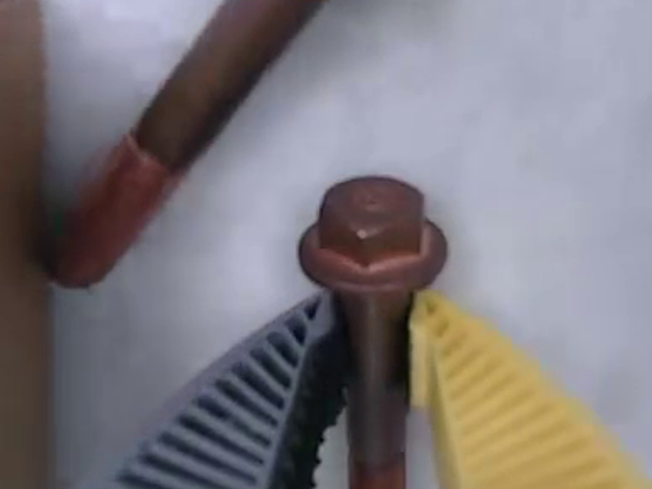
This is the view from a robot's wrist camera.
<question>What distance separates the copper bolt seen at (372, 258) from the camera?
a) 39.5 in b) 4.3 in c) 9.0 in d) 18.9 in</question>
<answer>b</answer>
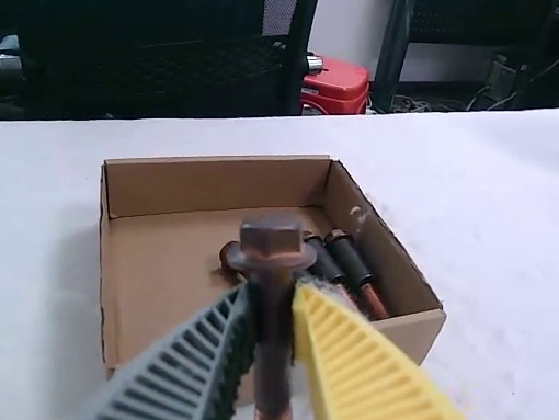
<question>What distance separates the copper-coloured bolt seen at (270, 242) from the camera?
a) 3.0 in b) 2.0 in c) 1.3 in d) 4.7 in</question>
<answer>d</answer>
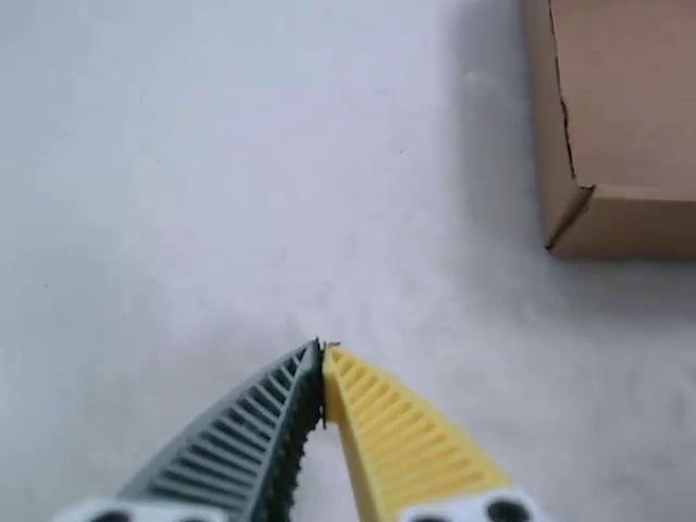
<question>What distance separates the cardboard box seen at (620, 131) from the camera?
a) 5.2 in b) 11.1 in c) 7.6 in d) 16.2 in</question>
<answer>c</answer>
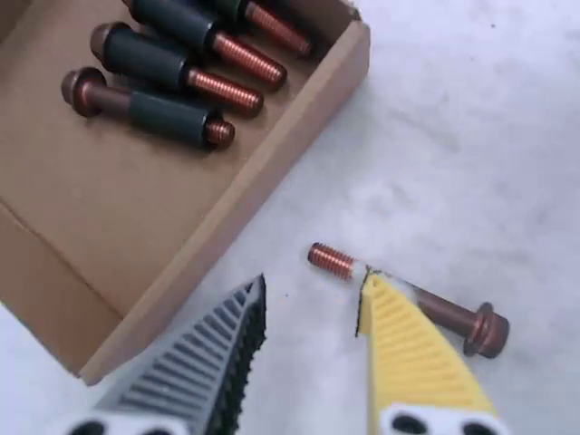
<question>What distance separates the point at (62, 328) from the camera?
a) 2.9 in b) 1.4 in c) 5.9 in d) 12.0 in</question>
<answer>c</answer>
